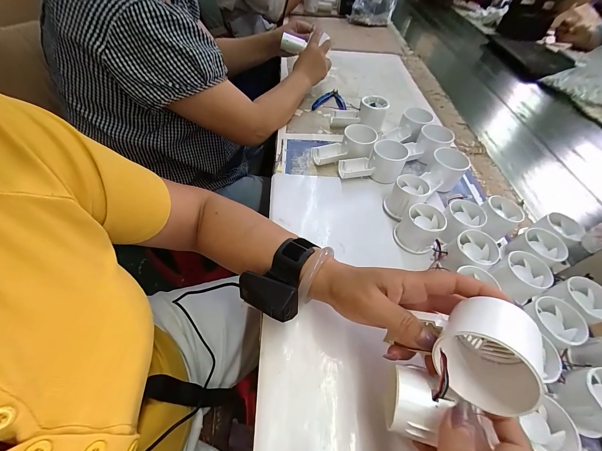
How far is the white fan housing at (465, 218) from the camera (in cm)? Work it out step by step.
Opposite edges: (440, 239), (482, 208)
True span across the view ≈ 7.6 cm
Span in pixels = √((482 − 440)² + (239 − 208)²) = 52 px
Focal length ≈ 260 px
Depth = focal length × true span ÷ span in pixels = 260 × 7.6 ÷ 52 = 38.0 cm
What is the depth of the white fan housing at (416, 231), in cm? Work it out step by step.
Opposite edges: (434, 206), (405, 250)
True span across the view ≈ 7.5 cm
Span in pixels = √((434 − 405)² + (250 − 206)²) = 53 px
Depth = focal length × true span ÷ span in pixels = 260 × 7.5 ÷ 53 = 36.8 cm
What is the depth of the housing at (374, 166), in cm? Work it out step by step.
Opposite edges: (339, 161), (402, 168)
True span across the view ≈ 11.2 cm
Span in pixels = √((402 − 339)² + (168 − 161)²) = 63 px
Depth = focal length × true span ÷ span in pixels = 260 × 11.2 ÷ 63 = 46.2 cm
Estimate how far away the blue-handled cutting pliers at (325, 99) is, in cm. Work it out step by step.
Opposite edges: (311, 107), (346, 106)
True span across the view ≈ 8.4 cm
Span in pixels = √((346 − 311)² + (107 − 106)²) = 35 px
Depth = focal length × true span ÷ span in pixels = 260 × 8.4 ÷ 35 = 62.4 cm
